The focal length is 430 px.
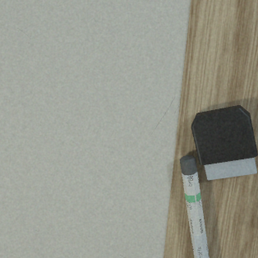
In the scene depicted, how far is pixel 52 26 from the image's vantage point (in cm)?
27.3

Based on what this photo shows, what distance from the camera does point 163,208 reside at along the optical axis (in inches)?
11.63

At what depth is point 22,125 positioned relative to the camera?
0.300 metres

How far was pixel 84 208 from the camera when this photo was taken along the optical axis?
310 millimetres

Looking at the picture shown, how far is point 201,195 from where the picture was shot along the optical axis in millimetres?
285

